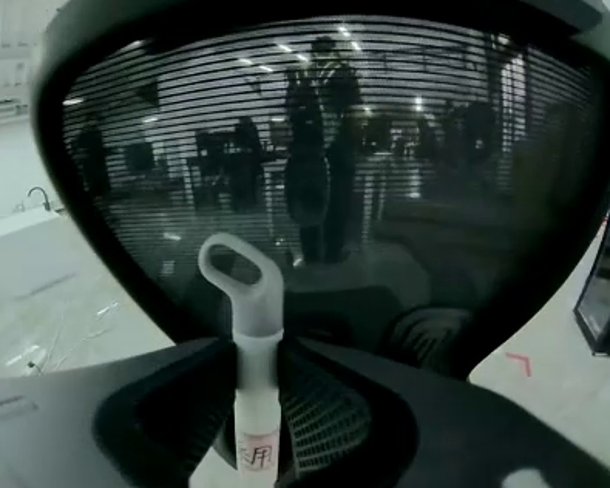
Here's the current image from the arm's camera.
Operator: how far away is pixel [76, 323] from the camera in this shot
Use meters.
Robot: Around 1.120 m.
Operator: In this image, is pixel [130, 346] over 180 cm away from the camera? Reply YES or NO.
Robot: NO
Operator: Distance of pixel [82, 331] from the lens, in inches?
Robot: Roughly 42.4 in from the viewpoint.
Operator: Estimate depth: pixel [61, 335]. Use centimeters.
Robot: It's about 98.6 cm away.
